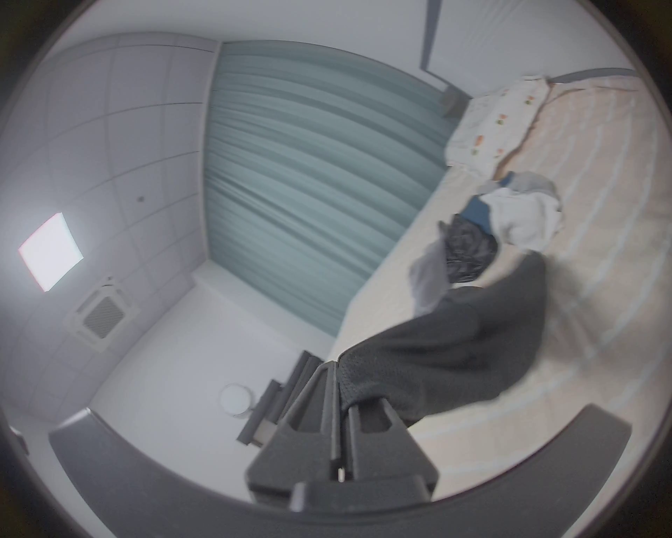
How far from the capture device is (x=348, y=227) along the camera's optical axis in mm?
1740

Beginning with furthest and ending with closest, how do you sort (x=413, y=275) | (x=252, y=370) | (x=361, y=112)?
(x=252, y=370) > (x=361, y=112) > (x=413, y=275)

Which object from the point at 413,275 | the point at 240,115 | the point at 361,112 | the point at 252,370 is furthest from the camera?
the point at 252,370

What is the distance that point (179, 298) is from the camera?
2.622 metres

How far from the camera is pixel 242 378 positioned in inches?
92.34

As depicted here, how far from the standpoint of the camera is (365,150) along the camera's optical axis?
1283 mm

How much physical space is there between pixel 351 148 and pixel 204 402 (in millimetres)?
3570

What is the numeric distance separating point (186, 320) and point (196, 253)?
3.839ft

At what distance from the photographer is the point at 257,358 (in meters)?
2.634

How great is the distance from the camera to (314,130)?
4.271 ft

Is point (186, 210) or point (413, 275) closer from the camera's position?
point (413, 275)

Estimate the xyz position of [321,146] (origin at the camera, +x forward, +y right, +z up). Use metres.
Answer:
(1.369, -0.117, 1.049)

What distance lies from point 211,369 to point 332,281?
2314mm

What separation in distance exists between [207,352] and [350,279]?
8.285ft

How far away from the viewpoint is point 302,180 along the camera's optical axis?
63.19 inches

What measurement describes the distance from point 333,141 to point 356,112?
301 millimetres

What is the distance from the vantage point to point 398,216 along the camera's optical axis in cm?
151.1

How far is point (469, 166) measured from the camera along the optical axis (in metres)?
0.569

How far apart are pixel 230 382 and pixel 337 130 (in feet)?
11.144

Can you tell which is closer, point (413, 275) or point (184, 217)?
point (413, 275)

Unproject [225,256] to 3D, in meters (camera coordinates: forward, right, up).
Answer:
(2.806, -1.873, 0.218)

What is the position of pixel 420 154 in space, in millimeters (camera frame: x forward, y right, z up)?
(1160, 654, 875)

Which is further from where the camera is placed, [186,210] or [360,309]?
[186,210]
